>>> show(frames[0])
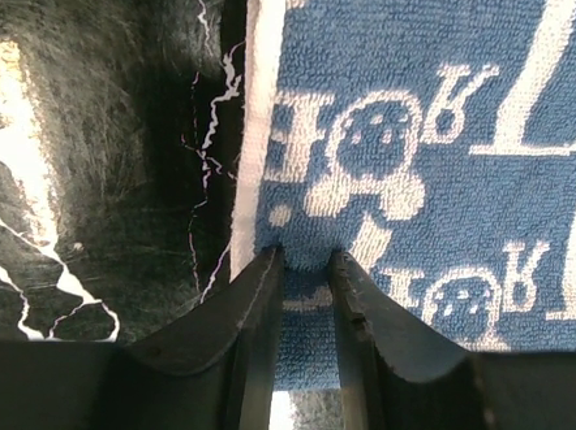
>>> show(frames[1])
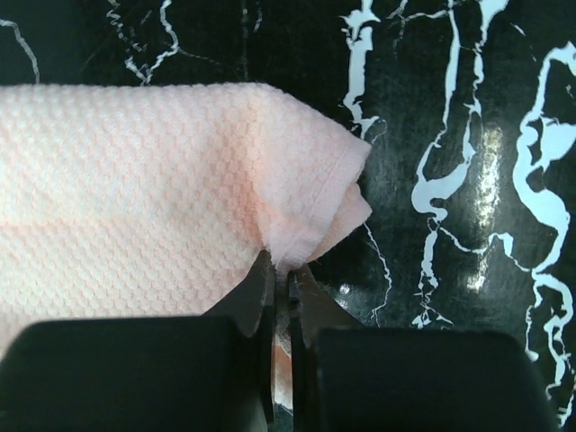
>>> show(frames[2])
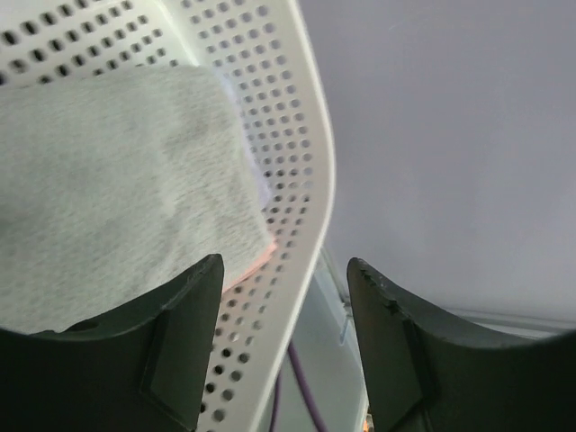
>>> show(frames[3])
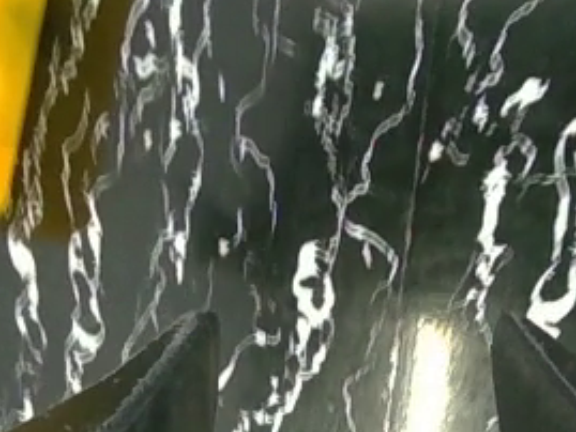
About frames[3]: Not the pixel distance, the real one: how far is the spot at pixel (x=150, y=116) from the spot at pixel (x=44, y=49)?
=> 10.9 centimetres.
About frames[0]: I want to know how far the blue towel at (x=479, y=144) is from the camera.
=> 13.7 centimetres.
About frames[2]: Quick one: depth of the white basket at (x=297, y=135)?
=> 29.4 centimetres.
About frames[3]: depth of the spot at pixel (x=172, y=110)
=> 52.1 centimetres.
